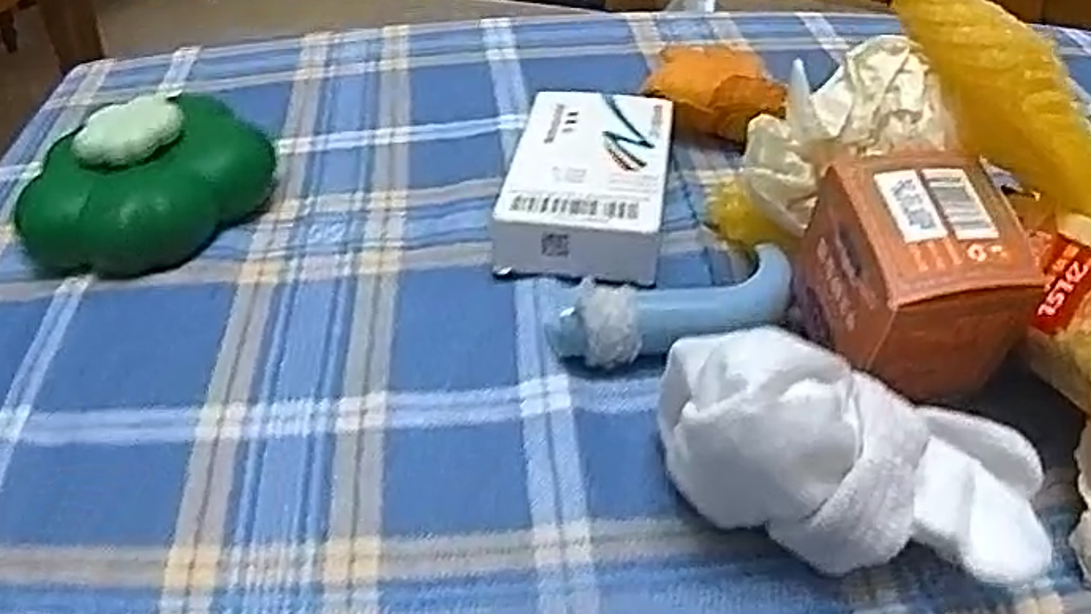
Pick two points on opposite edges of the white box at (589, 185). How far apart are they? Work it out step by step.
Real span ≈ 5.0 cm
Opposite edges: (502, 180), (665, 191)
Span in the image = √((665 - 502)² + (191 - 180)²) = 163 px
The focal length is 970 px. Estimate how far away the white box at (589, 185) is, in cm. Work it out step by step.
Distance = focal length × real span / span in the image = 970 × 5.0 / 163 = 29.8 cm
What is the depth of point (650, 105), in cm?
33.5
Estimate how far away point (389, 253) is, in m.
0.307
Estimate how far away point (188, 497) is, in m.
0.232
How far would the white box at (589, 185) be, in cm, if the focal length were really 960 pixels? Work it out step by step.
Distance = focal length × real span / span in the image = 960 × 5.0 / 163 = 29.4 cm
